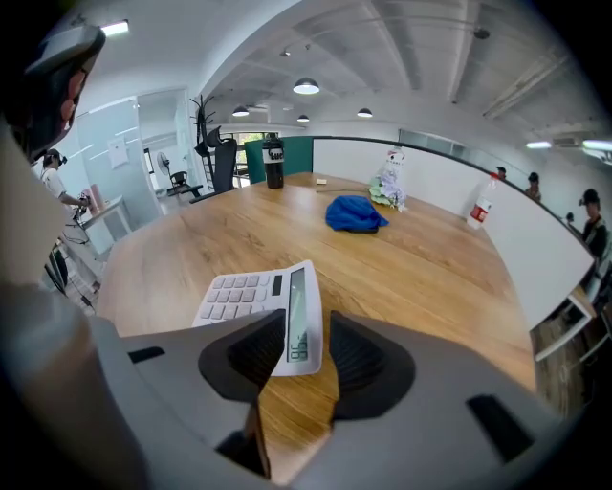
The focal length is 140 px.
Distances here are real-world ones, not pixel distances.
Judging from the image, how far is pixel column 333, row 184 from pixel column 366, row 113?
=> about 5001 millimeters
Q: distance between pixel column 441, row 258 and pixel column 295, row 224?
=> about 327 millimeters
Give me the range from the camera to pixel column 441, row 258.
=> about 236 millimeters
What is the direct line distance between pixel column 265, row 113 and pixel column 222, row 331?
=> about 6284 millimeters
Depth estimate for pixel column 333, row 184, please.
=> about 620 millimeters
In terms of depth, which comes first from the camera: pixel column 366, row 113 or pixel column 222, row 331?
=> pixel column 222, row 331
Depth reading at pixel column 287, row 267?
=> about 220 millimeters
Estimate the camera's range to pixel column 295, row 224.
=> about 326 millimeters
